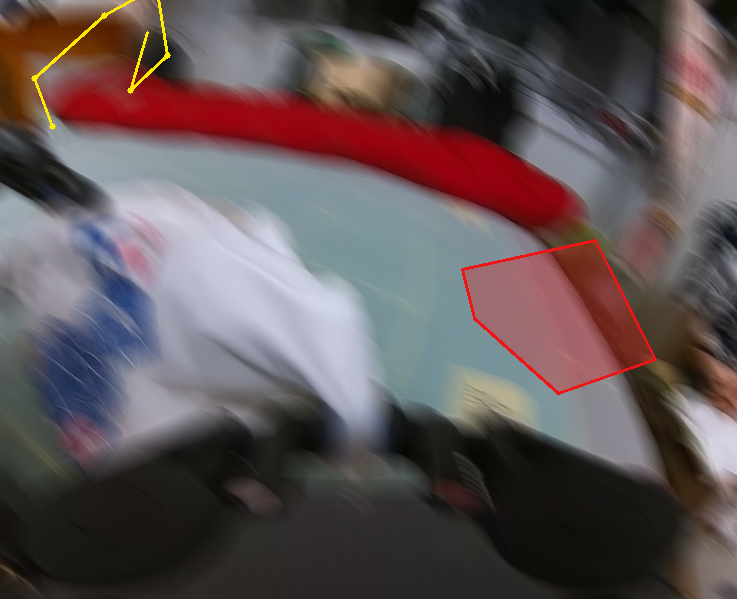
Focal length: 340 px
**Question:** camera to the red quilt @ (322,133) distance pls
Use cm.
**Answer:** 70.4

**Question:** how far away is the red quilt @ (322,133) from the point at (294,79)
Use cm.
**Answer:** 128.6

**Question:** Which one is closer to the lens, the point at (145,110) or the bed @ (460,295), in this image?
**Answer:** bed @ (460,295)

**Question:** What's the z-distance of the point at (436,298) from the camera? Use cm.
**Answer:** 37.7

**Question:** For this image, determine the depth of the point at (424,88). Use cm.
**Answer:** 159.7

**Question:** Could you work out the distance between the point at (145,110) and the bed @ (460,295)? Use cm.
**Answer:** 95.7

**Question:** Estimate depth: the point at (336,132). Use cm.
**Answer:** 70.5

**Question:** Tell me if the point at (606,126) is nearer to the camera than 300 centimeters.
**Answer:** yes

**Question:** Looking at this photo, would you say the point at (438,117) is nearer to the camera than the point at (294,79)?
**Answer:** yes

